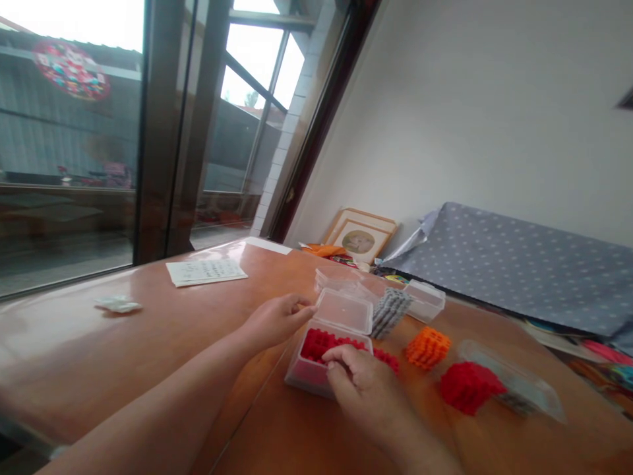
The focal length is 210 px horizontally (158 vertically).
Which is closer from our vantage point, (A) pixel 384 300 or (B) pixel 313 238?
(A) pixel 384 300

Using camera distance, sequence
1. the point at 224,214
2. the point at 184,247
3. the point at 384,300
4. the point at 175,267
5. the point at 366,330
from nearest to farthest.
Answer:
the point at 366,330
the point at 384,300
the point at 175,267
the point at 184,247
the point at 224,214

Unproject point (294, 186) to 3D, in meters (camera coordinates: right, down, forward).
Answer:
(-0.158, -0.485, 1.522)

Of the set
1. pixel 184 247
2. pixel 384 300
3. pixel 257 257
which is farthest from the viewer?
pixel 184 247

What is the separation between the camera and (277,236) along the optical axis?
1714mm

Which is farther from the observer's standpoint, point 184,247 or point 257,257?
point 184,247

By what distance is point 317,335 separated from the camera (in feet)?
1.159

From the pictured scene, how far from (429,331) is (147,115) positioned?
95.7cm

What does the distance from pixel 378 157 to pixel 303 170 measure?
52.2cm

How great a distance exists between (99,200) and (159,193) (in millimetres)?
307

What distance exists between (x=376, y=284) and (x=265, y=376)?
18.09 inches

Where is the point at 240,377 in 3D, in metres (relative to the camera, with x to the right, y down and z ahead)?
(-0.116, 0.285, 0.311)

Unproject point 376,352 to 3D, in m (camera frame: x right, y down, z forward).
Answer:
(0.124, 0.315, 0.421)

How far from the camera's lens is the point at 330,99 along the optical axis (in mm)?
1286

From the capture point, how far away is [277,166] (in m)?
1.544

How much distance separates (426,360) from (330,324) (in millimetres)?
243

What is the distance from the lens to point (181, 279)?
20.56 inches

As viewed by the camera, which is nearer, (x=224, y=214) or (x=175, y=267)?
(x=175, y=267)

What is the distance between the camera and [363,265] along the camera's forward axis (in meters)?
1.570

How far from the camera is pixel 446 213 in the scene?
1.325m

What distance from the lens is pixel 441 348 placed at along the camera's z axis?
41.1 centimetres

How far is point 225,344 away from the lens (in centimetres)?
26.2

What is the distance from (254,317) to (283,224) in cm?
137.0
